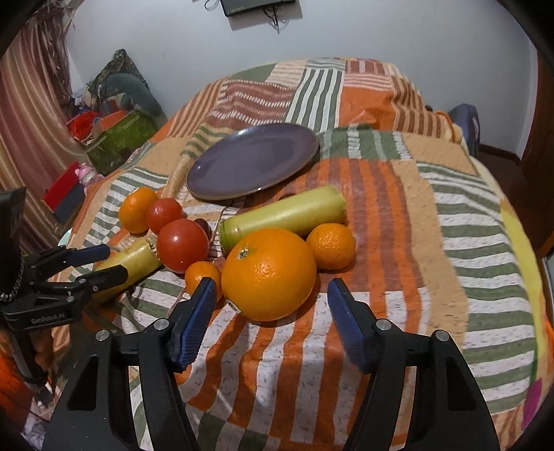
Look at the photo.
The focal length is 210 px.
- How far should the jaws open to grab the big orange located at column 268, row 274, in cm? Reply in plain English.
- The real width of the big orange located at column 268, row 274 is roughly 5.8 cm.
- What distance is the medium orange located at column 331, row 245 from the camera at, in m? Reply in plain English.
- Along the camera's viewing axis, the medium orange located at column 331, row 245 is 0.144 m out.
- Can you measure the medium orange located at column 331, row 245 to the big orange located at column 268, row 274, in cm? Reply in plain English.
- From the medium orange located at column 331, row 245 to the big orange located at column 268, row 274 it is 5.3 cm.
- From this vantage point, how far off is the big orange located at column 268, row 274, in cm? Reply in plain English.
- From the viewpoint of this photo, the big orange located at column 268, row 274 is 11.7 cm away.
